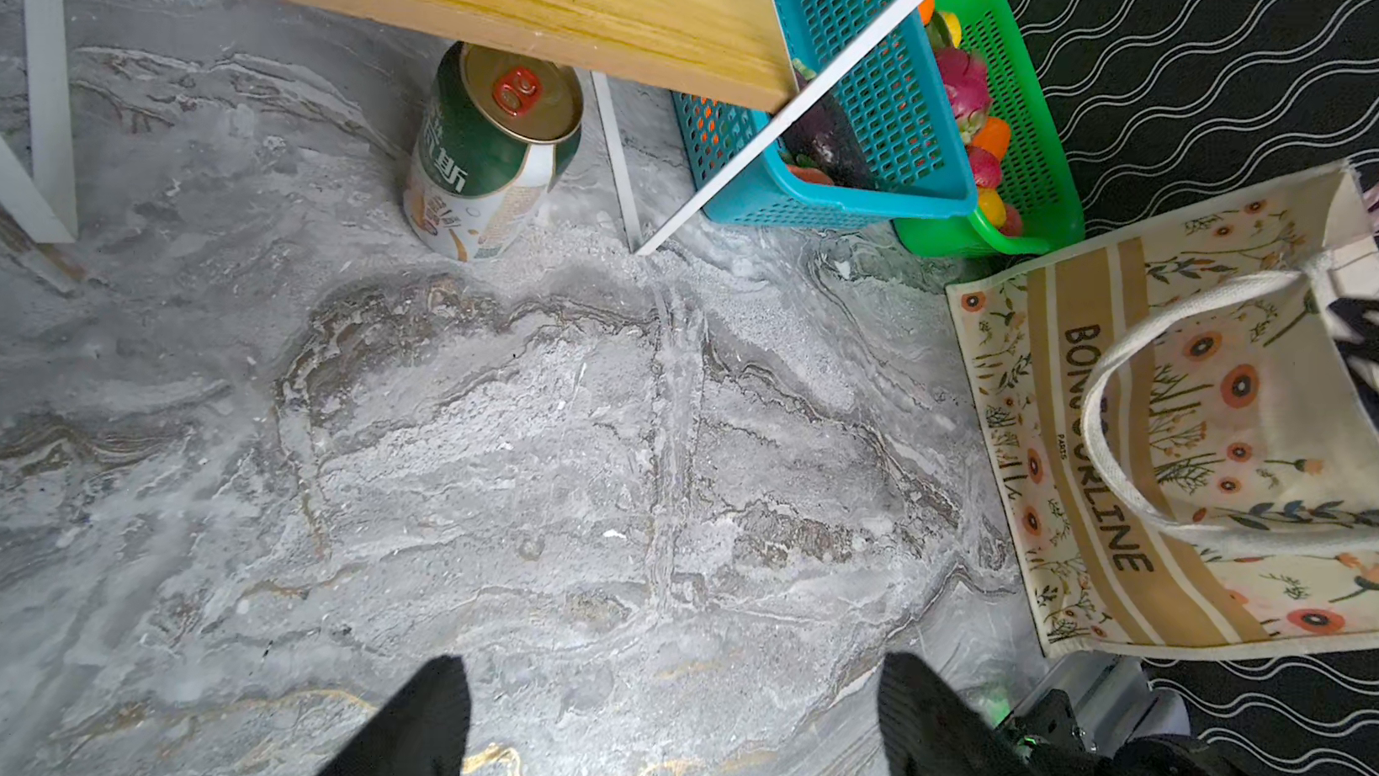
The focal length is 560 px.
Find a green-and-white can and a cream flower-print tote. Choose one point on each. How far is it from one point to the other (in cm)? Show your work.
Green-and-white can: at (493, 147), depth ≈ 23.7 cm
Cream flower-print tote: at (1196, 435), depth ≈ 45.6 cm
Gap across the image ≈ 51.6 cm
Depth gap = 45.6 - 23.7 = 21.9 cm
Total distance = √(gap across the image² + depth gap²) = √(51.6² + 21.9²) = 56.1 cm
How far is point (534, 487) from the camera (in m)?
0.32
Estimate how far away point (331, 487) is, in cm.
26.3
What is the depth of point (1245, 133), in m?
0.55
